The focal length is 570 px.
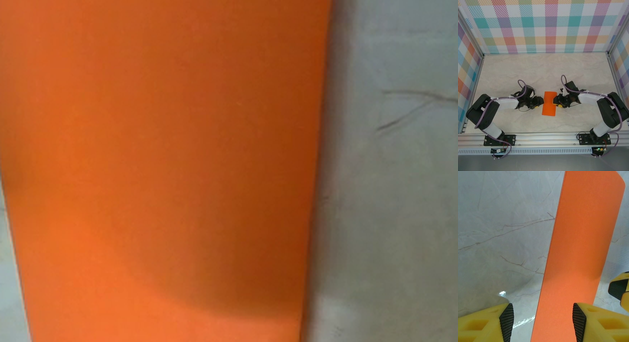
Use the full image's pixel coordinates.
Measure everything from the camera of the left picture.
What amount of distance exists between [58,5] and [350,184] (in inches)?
2.64

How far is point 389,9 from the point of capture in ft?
0.249

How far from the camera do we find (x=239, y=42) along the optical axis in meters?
0.089

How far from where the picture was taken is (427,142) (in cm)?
7.8

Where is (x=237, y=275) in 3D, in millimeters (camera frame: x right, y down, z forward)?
(1, 19, 105)

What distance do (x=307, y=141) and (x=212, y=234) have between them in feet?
0.092

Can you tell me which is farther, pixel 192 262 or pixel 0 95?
pixel 0 95

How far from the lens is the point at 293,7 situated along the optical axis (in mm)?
83

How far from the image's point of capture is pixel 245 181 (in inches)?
3.82

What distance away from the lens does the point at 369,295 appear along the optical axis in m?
0.091

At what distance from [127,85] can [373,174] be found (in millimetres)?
49

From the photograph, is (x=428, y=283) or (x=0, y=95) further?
(x=0, y=95)

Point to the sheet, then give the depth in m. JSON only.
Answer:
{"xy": [151, 89], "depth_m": 0.103}

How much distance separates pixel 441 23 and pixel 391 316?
44 millimetres

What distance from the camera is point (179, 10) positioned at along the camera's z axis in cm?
9.4

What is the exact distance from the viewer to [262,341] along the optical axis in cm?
10.6

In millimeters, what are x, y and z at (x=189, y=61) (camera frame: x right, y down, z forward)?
(-7, -18, 96)

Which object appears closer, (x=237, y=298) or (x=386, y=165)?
(x=386, y=165)
